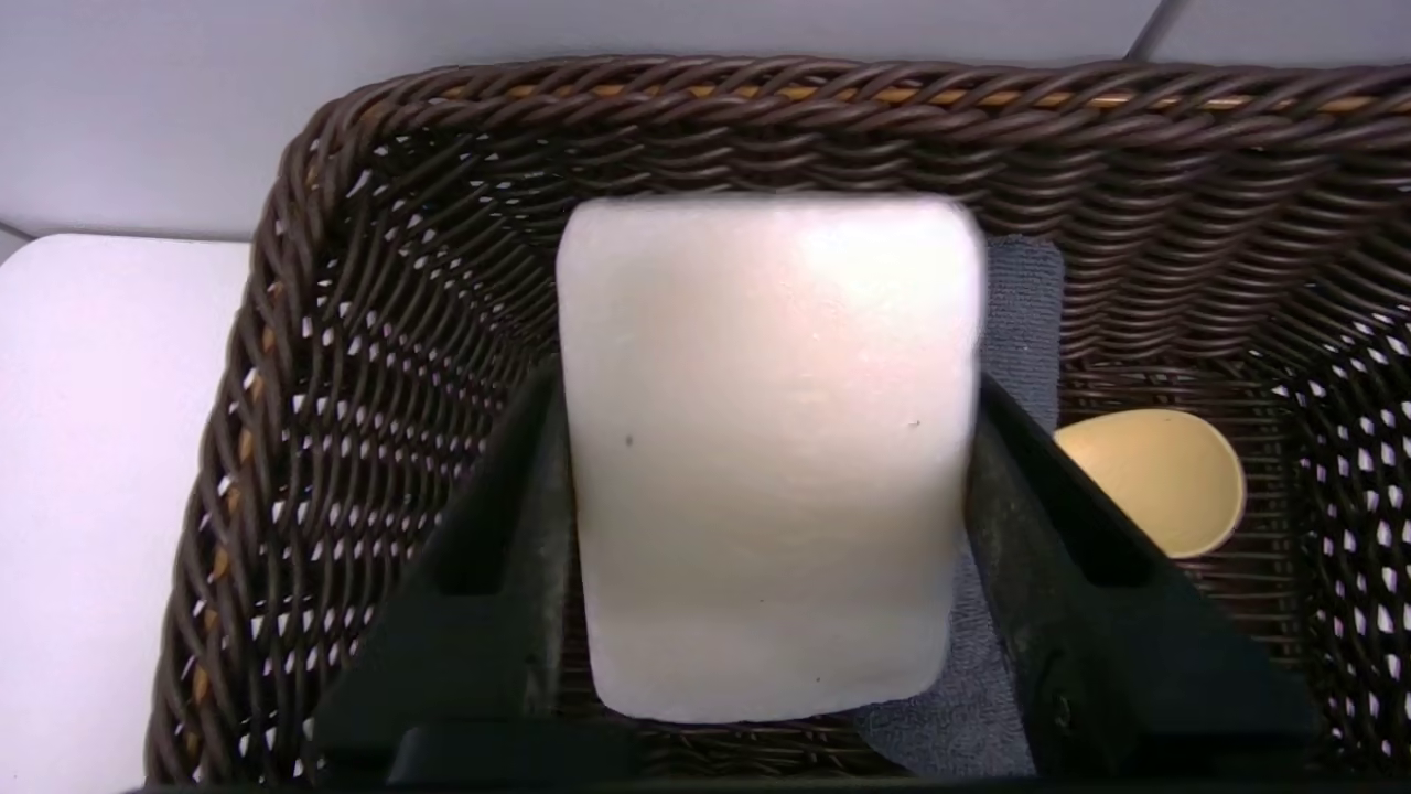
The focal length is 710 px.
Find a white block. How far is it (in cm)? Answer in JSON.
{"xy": [772, 315], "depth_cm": 10.3}
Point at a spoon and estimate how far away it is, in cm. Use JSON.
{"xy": [1159, 459], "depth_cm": 21.3}
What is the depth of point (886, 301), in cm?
10.3
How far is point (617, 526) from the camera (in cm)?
11.2
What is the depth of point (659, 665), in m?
0.12
